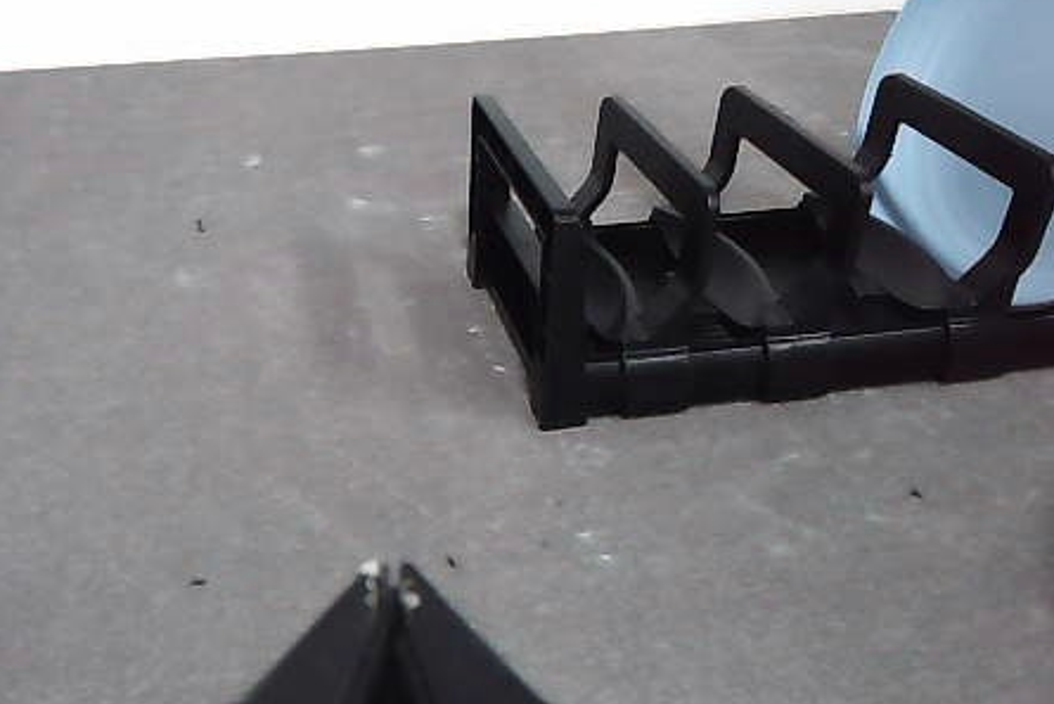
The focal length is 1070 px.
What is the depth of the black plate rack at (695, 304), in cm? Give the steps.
Physical size ≈ 20.8 cm
Edges: (469, 265), (1044, 235)
Size in the image = √((1044 − 469)² + (265 − 235)²) = 576 px
Distance from the camera = focal length × physical size ÷ size in the image = 1070 × 20.8 ÷ 576 = 38.6 cm
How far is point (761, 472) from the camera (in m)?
0.347
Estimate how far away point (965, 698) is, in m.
0.268
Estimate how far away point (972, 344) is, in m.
0.383
